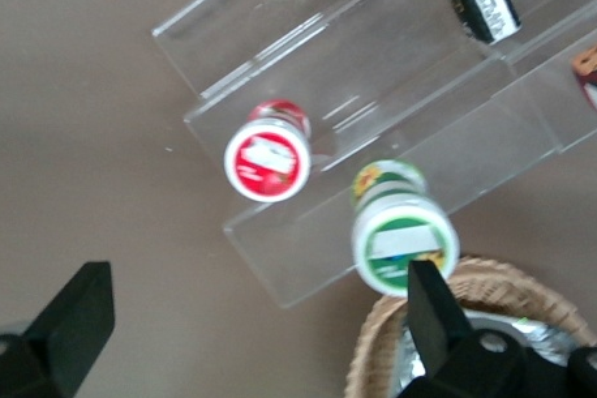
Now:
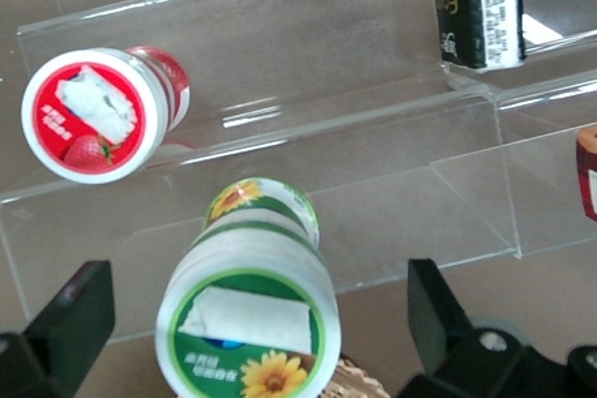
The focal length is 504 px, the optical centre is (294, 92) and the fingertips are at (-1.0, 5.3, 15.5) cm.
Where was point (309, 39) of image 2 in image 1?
[372, 54]
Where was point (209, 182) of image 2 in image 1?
[344, 173]
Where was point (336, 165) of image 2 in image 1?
[421, 136]
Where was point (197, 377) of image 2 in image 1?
[387, 279]
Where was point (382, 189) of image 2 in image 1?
[455, 141]
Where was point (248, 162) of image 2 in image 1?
[364, 153]
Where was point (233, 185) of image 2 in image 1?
[362, 172]
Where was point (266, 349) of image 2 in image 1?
[416, 253]
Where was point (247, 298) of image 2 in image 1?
[397, 232]
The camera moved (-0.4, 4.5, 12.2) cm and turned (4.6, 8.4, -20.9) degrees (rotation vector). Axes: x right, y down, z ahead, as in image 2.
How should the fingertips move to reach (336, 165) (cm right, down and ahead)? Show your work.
Same point in image 1: (421, 136)
Lens distortion: small
Corrected for the turn = (421, 136) rotated by (-4.6, -8.4, 20.9) degrees = (317, 204)
Parallax in y = 204 - 165 = 39 px
Pixels from centre = 204 - 92 = 112 px
Depth = (focal length * move down - pixels from centre * move ahead) / parallax = (504 * 4.5 - 112 * 12.2) / 39 = (2268 - 1366.4) / 39 = 901.6 / 39 = 23.1 cm
Right of the camera = (x - centre x) * depth / focal length = (336 - 294) * 23.1 / 504 = 1.9 cm
Down from the camera = (y - centre y) * depth / focal length = (165 - 92) * 23.1 / 504 = 3.3 cm
Offset = (right, down, depth) - fingertips = (1.9, 3.3, 23.1) - (-1.0, 5.3, 15.5) = (2.9, -2.0, 7.6) cm
Would closing now pinch that exact spot? no
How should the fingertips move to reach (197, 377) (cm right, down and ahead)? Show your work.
Same point in image 1: (387, 279)
Lens distortion: small
Corrected for the turn = (387, 279) rotated by (-4.6, -8.4, 20.9) degrees = (234, 333)
Parallax in y = 333 - 377 = -44 px
Pixels from centre = 333 - 92 = 241 px
Depth = (focal length * move down - pixels from centre * move ahead) / parallax = (504 * 4.5 - 241 * 12.2) / (-44) = (2268 - 2940.2) / (-44) = -672.2 / (-44) = 15.3 cm
Right of the camera = (x - centre x) * depth / focal length = (197 - 294) * 15.3 / 504 = -2.9 cm
Down from the camera = (y - centre y) * depth / focal length = (377 - 92) * 15.3 / 504 = 8.7 cm
Offset = (right, down, depth) - fingertips = (-2.9, 8.7, 15.3) - (-1.0, 5.3, 15.5) = (-1.9, 3.4, -0.2) cm
Would closing now pinch that exact spot? no
